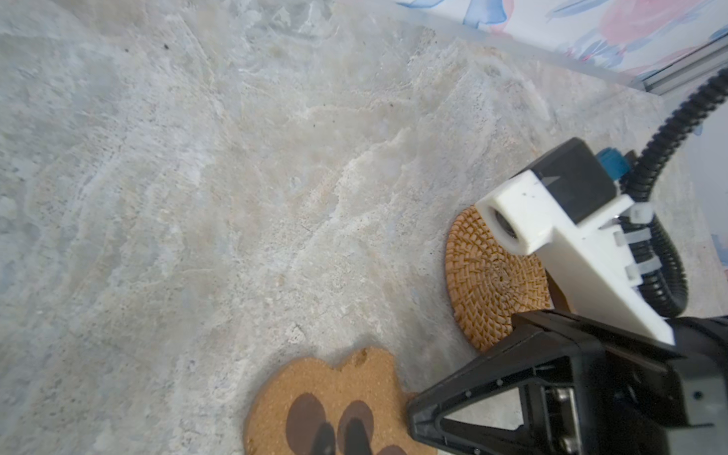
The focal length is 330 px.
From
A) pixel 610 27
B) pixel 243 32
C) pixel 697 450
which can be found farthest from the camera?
pixel 610 27

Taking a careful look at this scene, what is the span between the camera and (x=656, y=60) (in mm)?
565

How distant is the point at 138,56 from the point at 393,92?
0.154 m

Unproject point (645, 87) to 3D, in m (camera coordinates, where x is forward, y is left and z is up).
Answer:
(0.618, -0.466, 0.215)

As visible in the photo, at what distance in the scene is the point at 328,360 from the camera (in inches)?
6.42

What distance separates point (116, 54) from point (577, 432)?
0.831ft

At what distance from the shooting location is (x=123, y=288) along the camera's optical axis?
0.124 m

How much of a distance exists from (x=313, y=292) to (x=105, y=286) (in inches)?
3.49

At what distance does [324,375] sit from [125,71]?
15.9 centimetres

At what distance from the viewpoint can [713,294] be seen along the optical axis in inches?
19.32

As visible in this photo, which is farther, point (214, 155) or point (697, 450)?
point (214, 155)

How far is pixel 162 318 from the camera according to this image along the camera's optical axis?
12.8cm

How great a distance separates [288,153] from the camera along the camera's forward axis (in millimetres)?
182

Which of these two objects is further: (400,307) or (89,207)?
(400,307)

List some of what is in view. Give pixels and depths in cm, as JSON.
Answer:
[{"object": "tan rattan coaster", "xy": [490, 273], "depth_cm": 24.1}, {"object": "paw-shaped coaster", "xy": [275, 447], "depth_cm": 13.2}]

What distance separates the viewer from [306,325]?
0.162 meters

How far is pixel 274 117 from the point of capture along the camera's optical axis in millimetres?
183

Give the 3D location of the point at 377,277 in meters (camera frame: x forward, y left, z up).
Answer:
(0.193, -0.007, -0.028)
